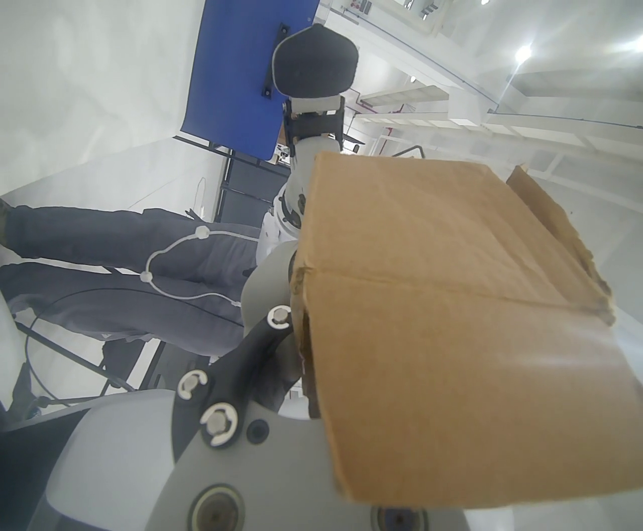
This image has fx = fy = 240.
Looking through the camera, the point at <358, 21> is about 4.21 metres away.
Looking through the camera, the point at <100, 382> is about 1.40 metres away.
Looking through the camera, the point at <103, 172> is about 1.21 metres away.
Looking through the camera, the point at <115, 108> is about 0.26 metres away.
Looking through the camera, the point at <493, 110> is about 4.97 metres away.
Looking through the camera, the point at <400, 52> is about 4.43 metres away.
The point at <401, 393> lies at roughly 0.06 metres from the camera.
